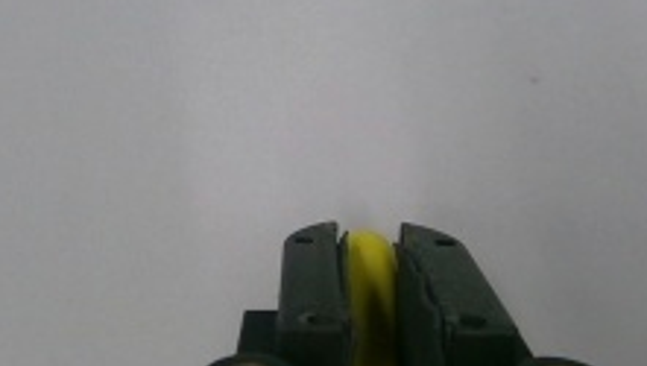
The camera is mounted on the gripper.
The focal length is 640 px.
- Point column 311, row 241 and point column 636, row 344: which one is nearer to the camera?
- Point column 311, row 241 is the nearer one.
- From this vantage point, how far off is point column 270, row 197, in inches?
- The depth is 5 inches.
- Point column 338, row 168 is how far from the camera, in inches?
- 5 inches.
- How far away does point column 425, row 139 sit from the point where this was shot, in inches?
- 5 inches.
